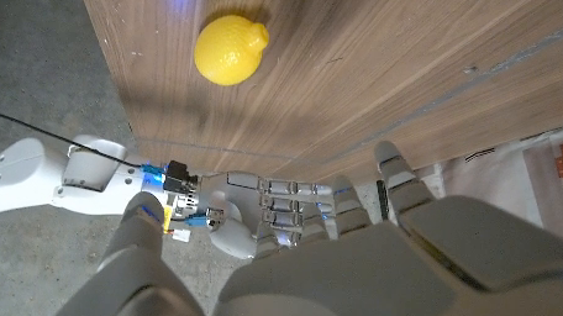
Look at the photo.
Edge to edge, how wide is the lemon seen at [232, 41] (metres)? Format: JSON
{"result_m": 0.067}
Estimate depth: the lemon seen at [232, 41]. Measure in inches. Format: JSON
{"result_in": 10.2}
